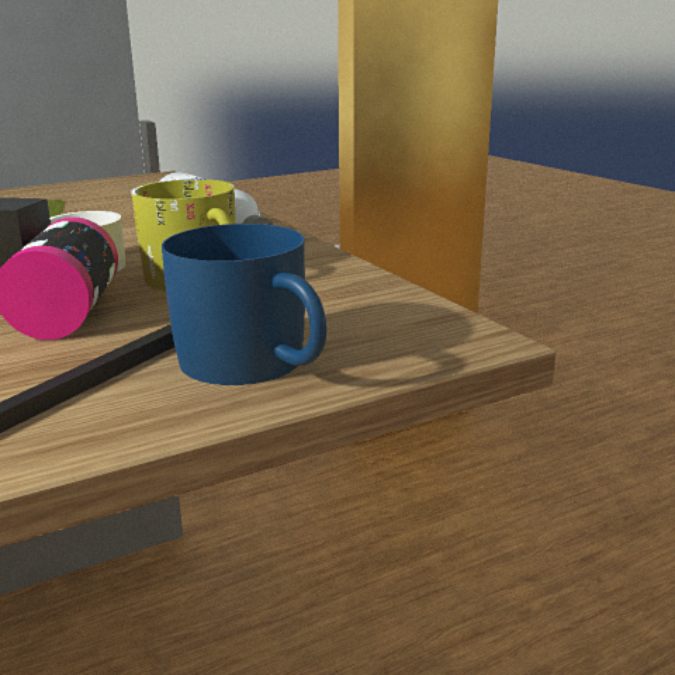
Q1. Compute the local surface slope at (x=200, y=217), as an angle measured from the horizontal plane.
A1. 89 deg

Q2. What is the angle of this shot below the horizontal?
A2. 23 deg

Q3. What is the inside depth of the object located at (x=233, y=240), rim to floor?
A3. 0.081 metres

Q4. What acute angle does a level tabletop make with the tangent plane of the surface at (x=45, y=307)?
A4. 90 deg

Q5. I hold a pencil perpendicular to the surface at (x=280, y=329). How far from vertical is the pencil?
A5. 87 deg

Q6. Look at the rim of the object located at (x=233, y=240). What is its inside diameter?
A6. 0.089 metres

